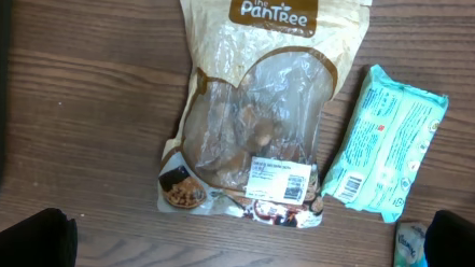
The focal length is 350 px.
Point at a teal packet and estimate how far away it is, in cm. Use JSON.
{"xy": [400, 111], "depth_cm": 29.2}
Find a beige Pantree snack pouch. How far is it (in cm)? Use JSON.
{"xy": [277, 17], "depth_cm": 28.0}
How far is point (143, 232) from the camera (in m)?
0.33
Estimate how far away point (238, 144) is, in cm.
28.9
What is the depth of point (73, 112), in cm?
31.3
